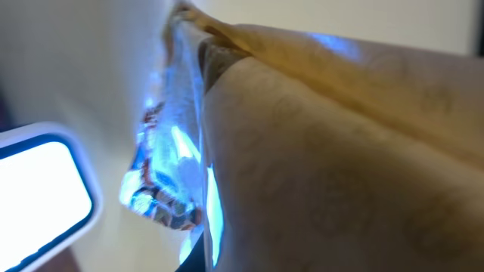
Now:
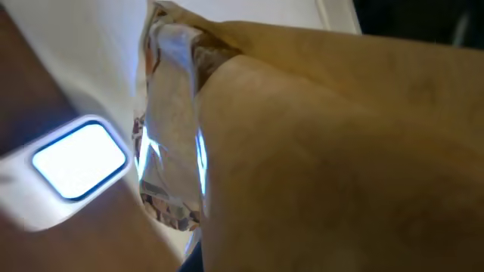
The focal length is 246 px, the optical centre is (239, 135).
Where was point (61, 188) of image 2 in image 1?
out of view
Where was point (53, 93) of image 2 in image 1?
out of view
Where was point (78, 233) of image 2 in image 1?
out of view
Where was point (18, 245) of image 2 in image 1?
out of view
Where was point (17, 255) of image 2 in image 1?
out of view
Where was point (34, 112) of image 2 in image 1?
out of view
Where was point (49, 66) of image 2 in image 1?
out of view
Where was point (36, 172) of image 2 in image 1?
out of view
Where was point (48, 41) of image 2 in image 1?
out of view
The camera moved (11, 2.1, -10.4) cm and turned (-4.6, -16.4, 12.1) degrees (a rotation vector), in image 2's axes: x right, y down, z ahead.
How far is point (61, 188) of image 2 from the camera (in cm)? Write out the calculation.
Same point in image 1: out of view, so can't triangulate
Depth by eye ≈ 27.2 cm
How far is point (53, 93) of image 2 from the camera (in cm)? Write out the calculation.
Same point in image 1: out of view, so can't triangulate
Depth by eye ≈ 35.2 cm
